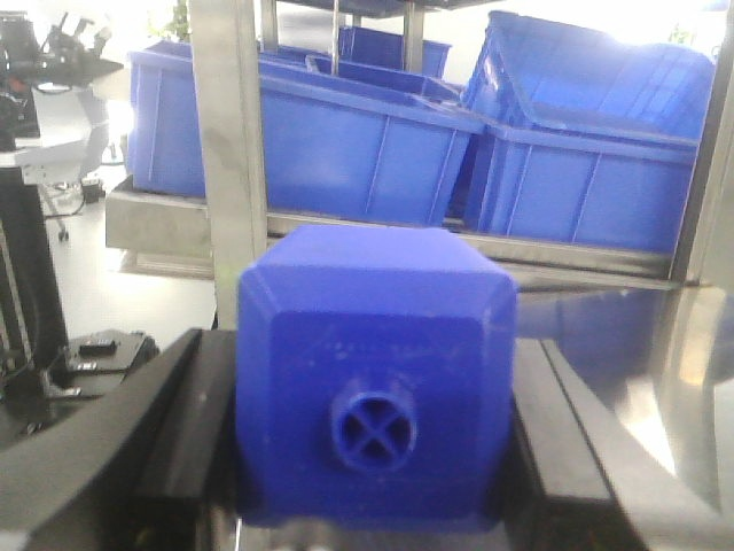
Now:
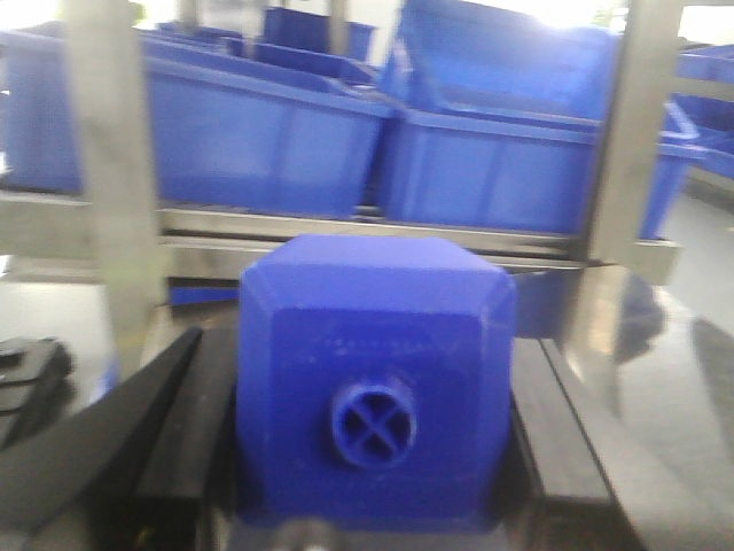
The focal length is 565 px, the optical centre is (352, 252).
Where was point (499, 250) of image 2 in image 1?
[590, 267]
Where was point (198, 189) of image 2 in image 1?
[296, 198]
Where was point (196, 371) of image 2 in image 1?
on the gripper
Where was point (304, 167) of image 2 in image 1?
[395, 179]
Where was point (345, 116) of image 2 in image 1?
[437, 131]
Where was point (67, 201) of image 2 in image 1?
[185, 204]
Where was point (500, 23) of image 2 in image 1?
[591, 42]
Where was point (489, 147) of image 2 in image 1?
[579, 164]
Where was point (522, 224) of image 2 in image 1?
[610, 242]
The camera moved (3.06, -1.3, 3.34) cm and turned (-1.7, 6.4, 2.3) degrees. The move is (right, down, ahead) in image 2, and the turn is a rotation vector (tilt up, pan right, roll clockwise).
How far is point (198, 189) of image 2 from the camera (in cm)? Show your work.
In image 1: (296, 198)
Lens distortion: small
Corrected for the turn = (296, 198) rotated by (1.7, -6.4, -2.3) degrees = (228, 184)
Parallax in x = 228 - 198 = 30 px
Pixels from centre = 228 - 352 = -124 px
Depth = (focal length * move right - pixels from centre * move ahead) / parallax = (565 * 3.06 - (-124) * 3.34) / 30 = (1728.9 - (-414.16)) / 30 = 2143.06 / 30 = 71.4 cm
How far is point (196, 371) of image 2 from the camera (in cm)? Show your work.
In image 1: it moves with the camera, so can't triangulate
Depth ~ 9.9 cm
